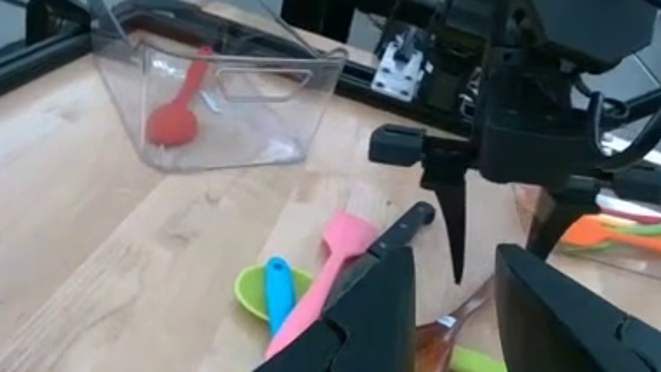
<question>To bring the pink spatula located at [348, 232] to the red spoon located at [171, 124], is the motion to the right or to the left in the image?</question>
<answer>Left.</answer>
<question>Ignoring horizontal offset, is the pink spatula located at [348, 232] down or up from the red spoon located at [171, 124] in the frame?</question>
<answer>Down.</answer>
